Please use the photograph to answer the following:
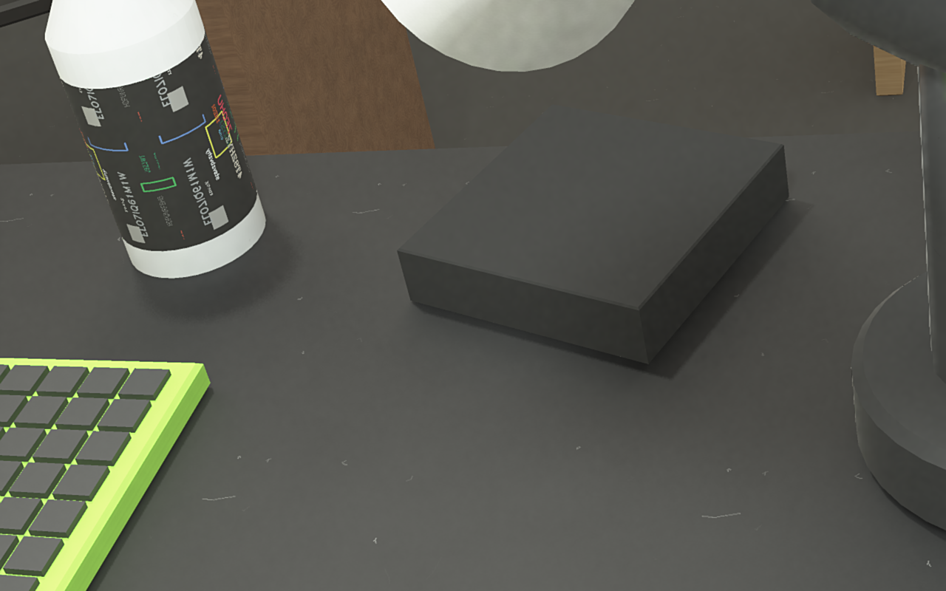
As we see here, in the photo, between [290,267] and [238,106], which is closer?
[290,267]

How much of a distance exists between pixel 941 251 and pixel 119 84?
0.352 meters

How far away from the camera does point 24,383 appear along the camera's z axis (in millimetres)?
680

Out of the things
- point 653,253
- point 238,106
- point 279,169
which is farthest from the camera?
point 238,106

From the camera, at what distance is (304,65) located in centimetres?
195.9

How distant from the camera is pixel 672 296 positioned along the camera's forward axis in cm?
64.2

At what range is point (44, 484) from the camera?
0.625 metres

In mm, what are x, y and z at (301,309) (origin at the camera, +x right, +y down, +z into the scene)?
(-73, 6, 714)

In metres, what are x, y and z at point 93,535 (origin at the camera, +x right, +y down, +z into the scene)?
(-0.137, 0.087, 0.602)

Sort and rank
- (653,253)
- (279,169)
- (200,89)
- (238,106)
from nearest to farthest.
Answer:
1. (653,253)
2. (200,89)
3. (279,169)
4. (238,106)

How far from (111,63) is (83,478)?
17.8 cm

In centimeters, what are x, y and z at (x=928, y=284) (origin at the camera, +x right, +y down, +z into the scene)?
(14.8, -0.3, 54.1)

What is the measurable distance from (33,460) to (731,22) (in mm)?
2333

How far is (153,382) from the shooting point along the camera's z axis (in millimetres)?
664

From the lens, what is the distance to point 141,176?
28.44 inches

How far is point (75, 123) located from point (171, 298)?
2365 mm

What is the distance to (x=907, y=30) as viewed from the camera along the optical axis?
0.463 meters

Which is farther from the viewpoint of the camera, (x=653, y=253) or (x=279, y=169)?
(x=279, y=169)

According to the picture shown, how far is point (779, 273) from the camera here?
0.668m

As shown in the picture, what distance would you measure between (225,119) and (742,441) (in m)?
0.281

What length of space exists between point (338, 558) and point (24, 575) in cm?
11.2

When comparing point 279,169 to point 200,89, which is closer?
point 200,89

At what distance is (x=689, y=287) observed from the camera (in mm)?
652
